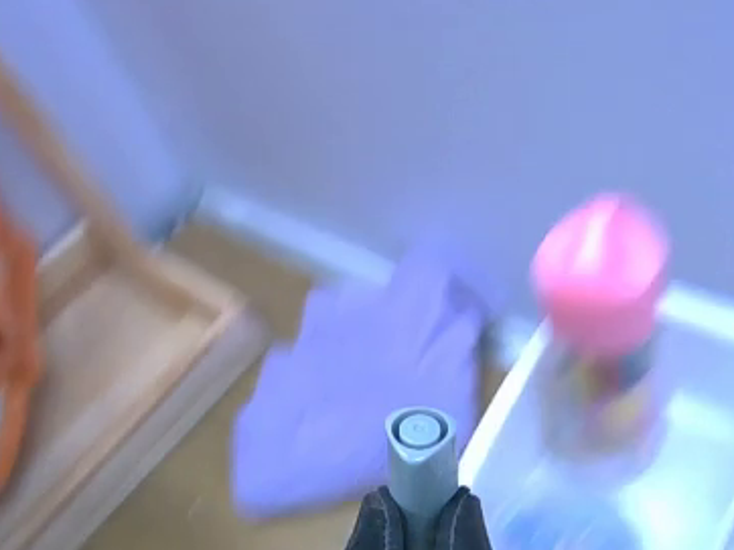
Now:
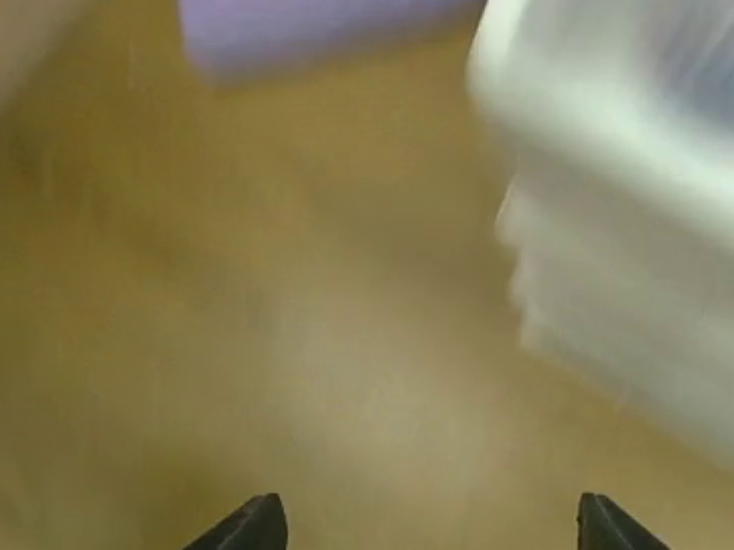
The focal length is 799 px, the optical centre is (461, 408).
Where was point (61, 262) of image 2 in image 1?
out of view
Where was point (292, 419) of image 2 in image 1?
out of view
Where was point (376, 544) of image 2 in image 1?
out of view
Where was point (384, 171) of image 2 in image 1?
out of view
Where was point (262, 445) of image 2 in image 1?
out of view
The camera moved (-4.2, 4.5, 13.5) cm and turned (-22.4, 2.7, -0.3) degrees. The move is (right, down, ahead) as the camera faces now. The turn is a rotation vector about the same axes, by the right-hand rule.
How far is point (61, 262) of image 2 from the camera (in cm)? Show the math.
In image 1: out of view, so can't triangulate
Depth ≈ 44.7 cm
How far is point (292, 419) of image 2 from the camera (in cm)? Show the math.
In image 1: out of view, so can't triangulate
Depth ≈ 41.3 cm
